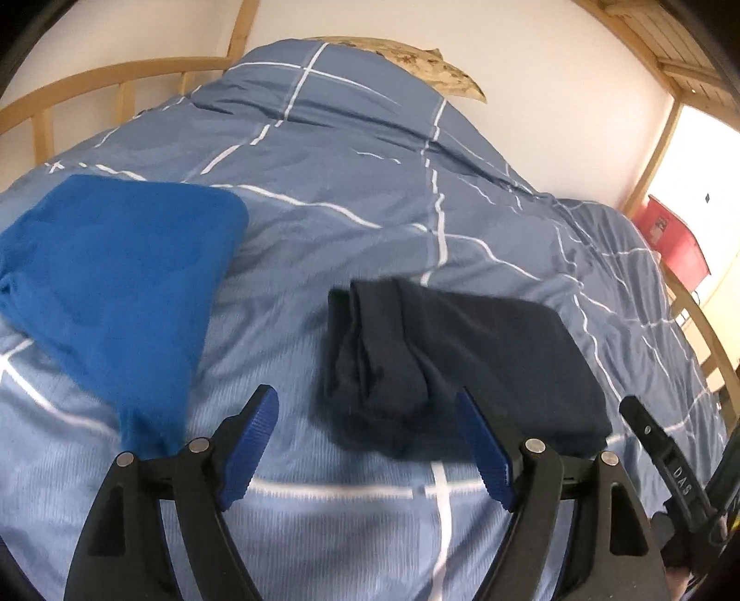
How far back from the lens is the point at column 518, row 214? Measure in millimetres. 459
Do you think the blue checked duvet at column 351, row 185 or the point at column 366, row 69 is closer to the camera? blue checked duvet at column 351, row 185
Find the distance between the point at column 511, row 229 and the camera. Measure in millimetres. 400
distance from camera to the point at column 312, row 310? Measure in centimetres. 20.7
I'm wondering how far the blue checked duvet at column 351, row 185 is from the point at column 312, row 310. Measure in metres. 0.209
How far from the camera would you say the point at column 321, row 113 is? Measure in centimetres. 49.4
